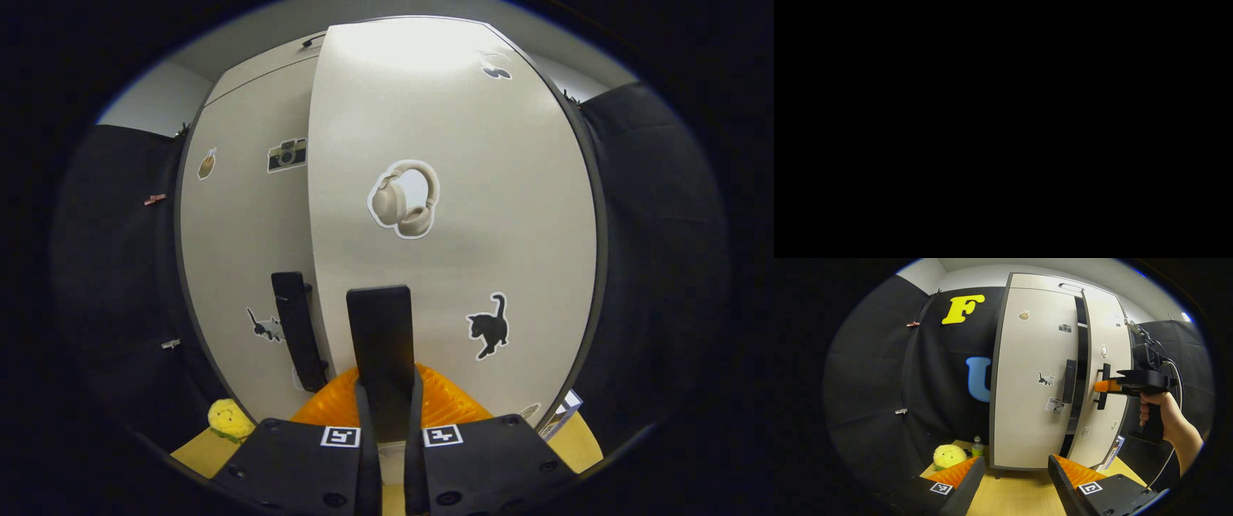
What is the depth value of the small bottle at [977, 446]?
1: 74.4 in 2: 40.3 in 3: 21.8 in
3
how much behind the yellow plush toy at [949, 455] is the surface at [986, 433]
1: 47.6 in 2: 12.2 in 3: 94.2 in 4: 24.1 in
2
Tell me how far into the scene the box at [1113, 452] sits, measured from the camera.
1: 6.9 in 2: 15.2 in
2
So which is further, the surface at [1051, 345] or the surface at [928, 398]?
1: the surface at [1051, 345] 2: the surface at [928, 398]
2
How far back from the lens is the small cat at [1046, 378]?
1: 15.2 in 2: 27.9 in 3: 51.3 in
1
Next, the distance between the surface at [1051, 345] and the small bottle at [977, 446].
1: 35.3 in 2: 55.0 in 3: 22.6 in
3
